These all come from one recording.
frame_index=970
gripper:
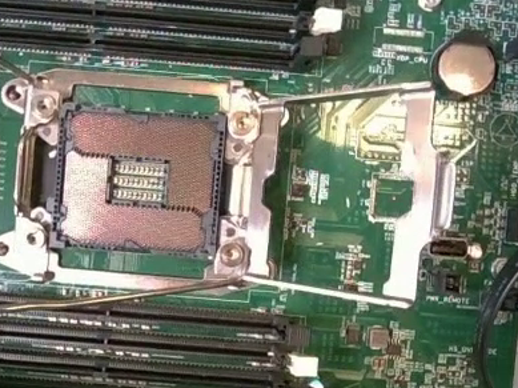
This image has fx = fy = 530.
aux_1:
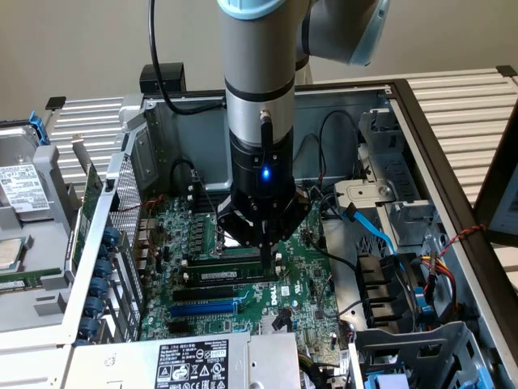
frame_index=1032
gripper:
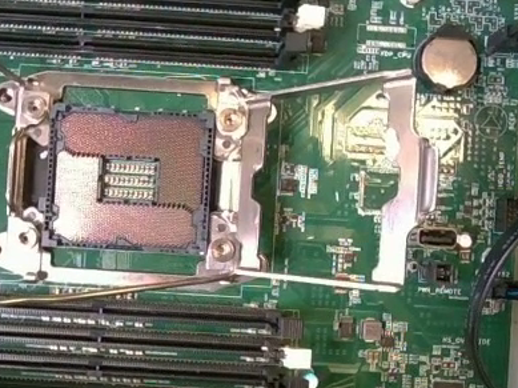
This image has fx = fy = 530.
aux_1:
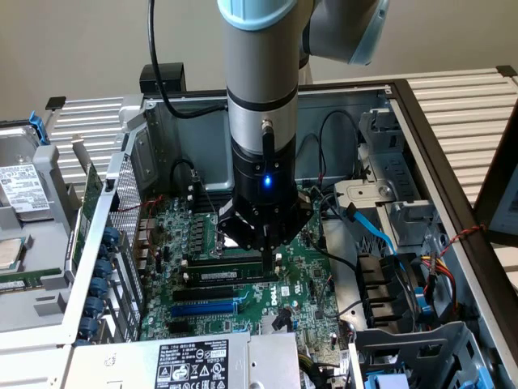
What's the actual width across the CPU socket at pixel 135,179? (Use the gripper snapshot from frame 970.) 64mm.
